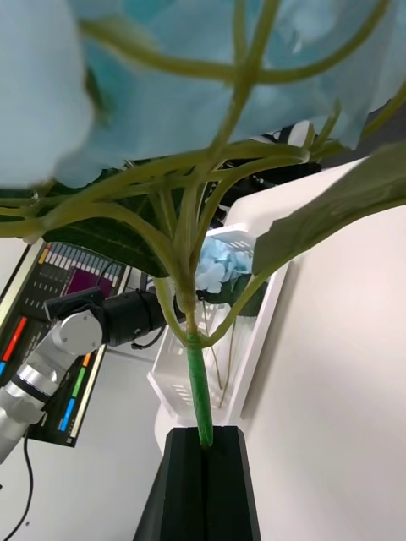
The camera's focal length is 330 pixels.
In this photo, of the spot at pixel (370, 352) and the spot at pixel (35, 306), the more distant one is the spot at pixel (35, 306).
In this photo, of the spot at pixel (375, 284) and the spot at pixel (288, 330), the more distant one is the spot at pixel (288, 330).
In this photo, of the spot at pixel (114, 467) and the spot at pixel (349, 364), the more distant one is the spot at pixel (114, 467).
The direct distance between the spot at pixel (370, 352) and the spot at pixel (349, 364) works out to 3 centimetres.
The camera is separated from the spot at pixel (300, 496) by 43 centimetres.
As the crow flies, the spot at pixel (300, 496) to the spot at pixel (35, 306) is 178 centimetres.
